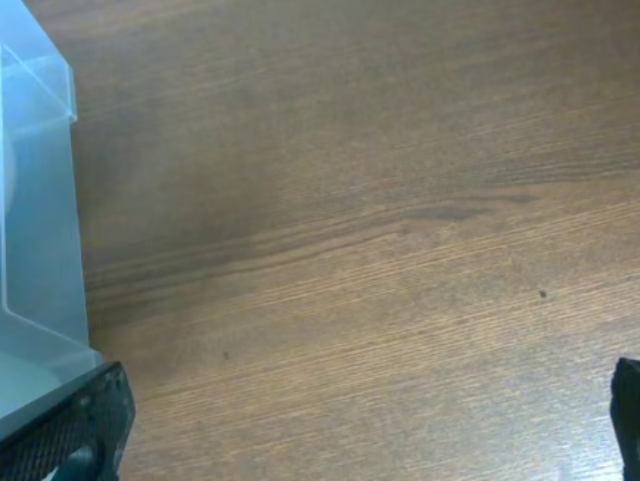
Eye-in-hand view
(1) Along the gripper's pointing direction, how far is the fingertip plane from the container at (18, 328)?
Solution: The along-axis distance from the fingertips to the container at (18, 328) works out to 0.133 meters.
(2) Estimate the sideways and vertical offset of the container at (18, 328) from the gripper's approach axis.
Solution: To line the gripper up with the container at (18, 328) in its own frame, it should move 0.184 meters left and 0.090 meters down.
